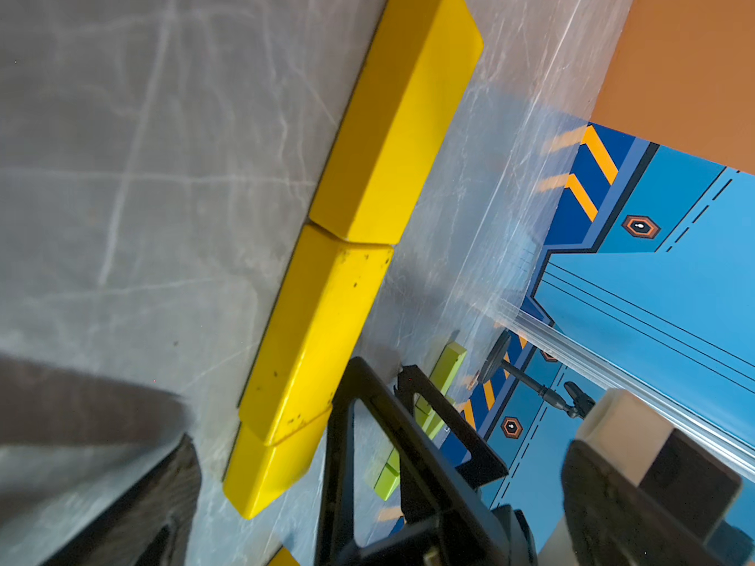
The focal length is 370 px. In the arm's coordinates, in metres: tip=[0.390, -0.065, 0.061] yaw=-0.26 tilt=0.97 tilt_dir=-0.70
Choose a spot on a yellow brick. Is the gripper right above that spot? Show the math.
Yellow brick: at (335, 274)
Going straight down, the gripper lands at: (301, 388)
Offset right in the image ≈ 0.019 m
Offset up in the image ≈ 0.031 m
Image right, in the arm's axes = (cos(yaw), sin(yaw)) = (cos(-0.26), sin(-0.26)) = (0.966, -0.257)
Image up, in the arm's axes = (-sin(yaw), cos(yaw)) = (0.257, 0.966)
Move = offset right · image right + offset up · image up = 0.019 · (0.966, -0.257) + 0.031 · (0.257, 0.966) = (0.026, 0.025) m
Goal = tip + move = (0.390, -0.065) + (0.026, 0.025) = (0.416, -0.040) m
Distance to move = √(0.026² + 0.025²) = 0.036 m
Lined up (within 0.02 m)? 0.036 ≥ 0.02, so no
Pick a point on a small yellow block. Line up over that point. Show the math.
Small yellow block: at (265, 468)
Going straight down, the gripper lands at: (301, 388)
Offset right in the image ≈ -0.019 m
Offset up in the image ≈ -0.019 m
Image right, in the arm's axes = (cos(yaw), sin(yaw)) = (cos(-0.26), sin(-0.26)) = (0.966, -0.257)
Image up, in the arm's axes = (-sin(yaw), cos(yaw)) = (0.257, 0.966)
Move = offset right · image right + offset up · image up = -0.019 · (0.966, -0.257) + (-0.019) · (0.257, 0.966) = (-0.023, -0.013) m
Goal = tip + move = (0.390, -0.065) + (-0.023, -0.013) = (0.367, -0.078) m
Distance to move = √((-0.023)² + (-0.013)²) = 0.026 m
Lined up before the move (within 0.02 m)? 0.026 ≥ 0.02, so no
